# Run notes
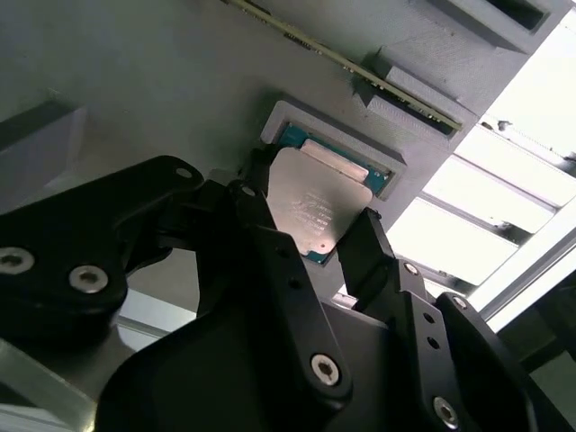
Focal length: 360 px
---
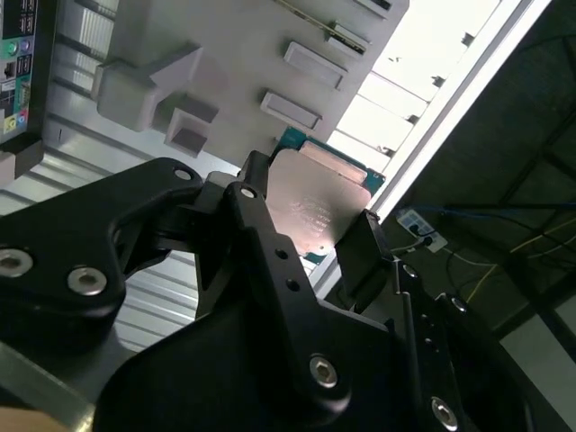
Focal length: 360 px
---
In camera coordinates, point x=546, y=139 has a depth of 118.1 cm.
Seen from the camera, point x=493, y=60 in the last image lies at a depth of 31.7 cm.
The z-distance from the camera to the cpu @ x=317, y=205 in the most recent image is 14.5 cm.
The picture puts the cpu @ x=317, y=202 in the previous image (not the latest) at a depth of 14.3 cm.
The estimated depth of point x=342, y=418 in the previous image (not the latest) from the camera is 6.1 cm.
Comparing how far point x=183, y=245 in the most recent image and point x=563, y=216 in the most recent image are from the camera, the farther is point x=563, y=216 in the most recent image.
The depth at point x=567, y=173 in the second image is 123.6 cm.
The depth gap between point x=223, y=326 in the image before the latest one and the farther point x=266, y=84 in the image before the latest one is 6.5 cm.
